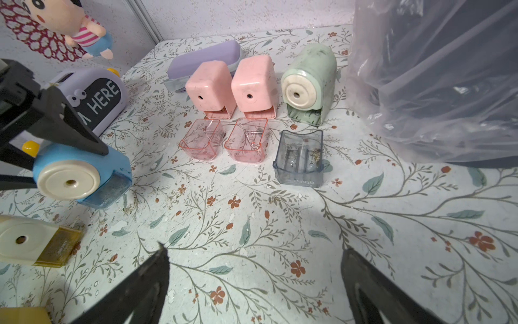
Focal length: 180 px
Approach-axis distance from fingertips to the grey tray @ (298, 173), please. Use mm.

About 118 millimeters.

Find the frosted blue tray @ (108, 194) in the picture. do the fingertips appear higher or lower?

Lower.

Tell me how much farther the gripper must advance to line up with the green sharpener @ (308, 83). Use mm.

About 165 millimeters.

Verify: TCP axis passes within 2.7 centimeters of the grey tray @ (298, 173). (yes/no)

No.

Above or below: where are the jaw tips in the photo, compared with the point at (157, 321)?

Above.

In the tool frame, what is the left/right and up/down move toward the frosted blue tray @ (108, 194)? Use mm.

Left: 192 millimeters and down: 54 millimeters.

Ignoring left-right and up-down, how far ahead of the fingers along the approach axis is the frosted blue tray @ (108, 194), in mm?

About 124 millimeters.

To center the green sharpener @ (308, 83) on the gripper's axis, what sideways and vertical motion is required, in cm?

Right: 5.9 centimeters and up: 6.6 centimeters.

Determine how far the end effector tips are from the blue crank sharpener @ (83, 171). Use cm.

About 21.7 centimeters.

